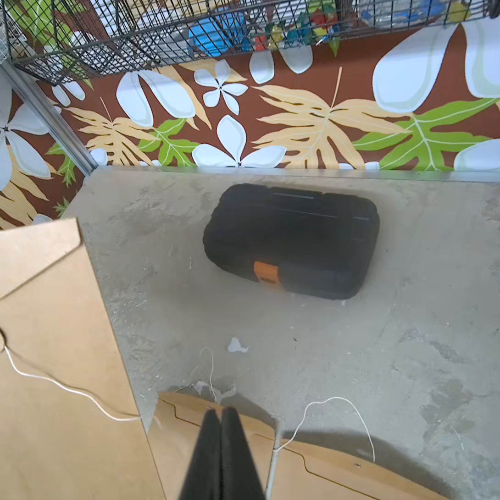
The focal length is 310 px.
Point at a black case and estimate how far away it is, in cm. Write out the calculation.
Pixel: (295, 238)
Endpoints: (208, 222), (372, 253)
Span in pixels = √((372 - 208)² + (253 - 222)²) = 167 px
Real span ≈ 24.8 cm
Distance from the camera = focal length · real span / span in pixels = 310 · 24.8 / 167 = 46.0 cm
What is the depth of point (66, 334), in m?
0.197
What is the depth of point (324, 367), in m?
0.406
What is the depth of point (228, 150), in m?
0.674
